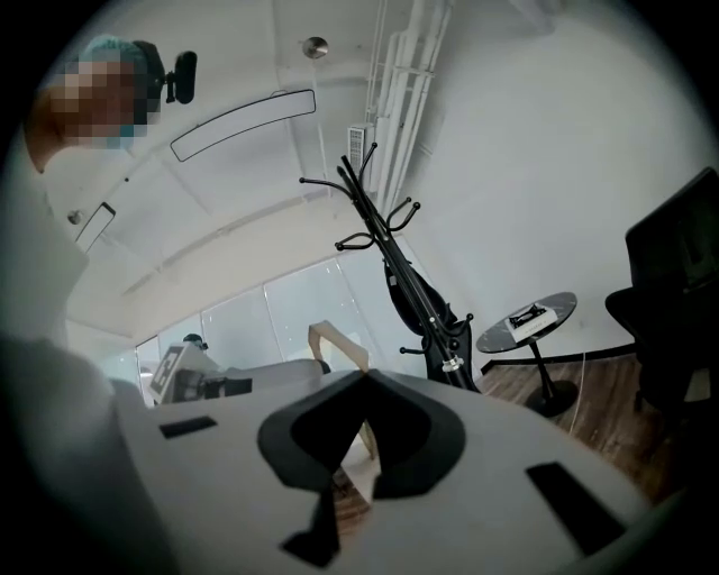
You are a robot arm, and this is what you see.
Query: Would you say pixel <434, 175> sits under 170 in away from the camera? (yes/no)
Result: yes
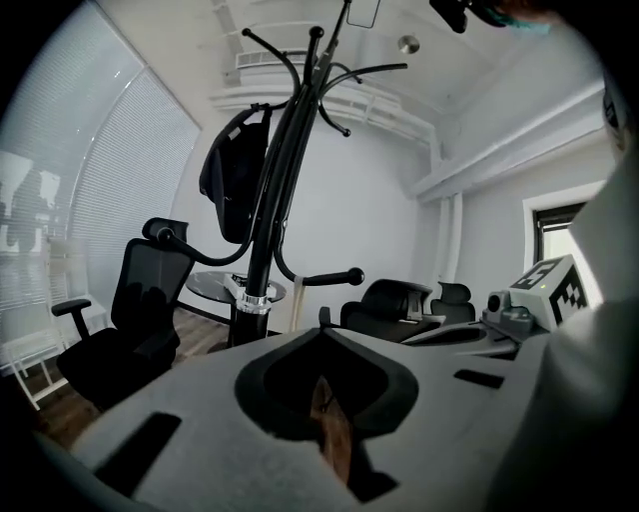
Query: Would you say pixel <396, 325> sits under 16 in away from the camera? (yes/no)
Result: no
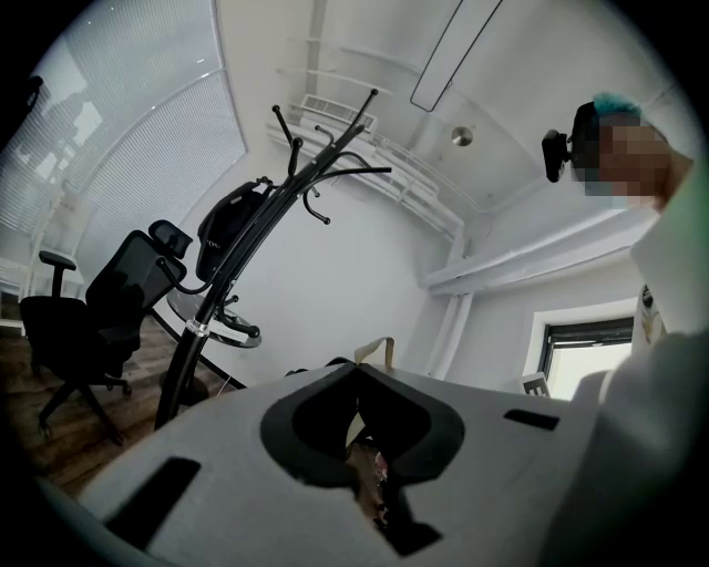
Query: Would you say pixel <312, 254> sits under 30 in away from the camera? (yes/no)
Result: no
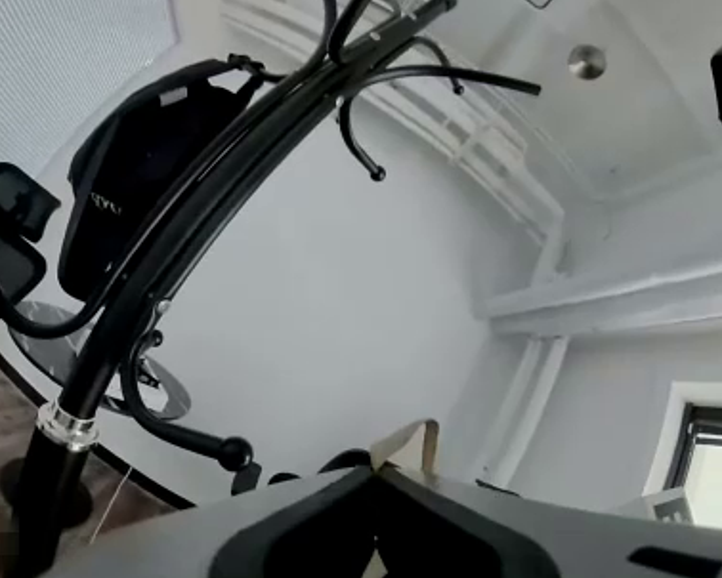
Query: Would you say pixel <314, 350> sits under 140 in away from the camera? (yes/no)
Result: yes
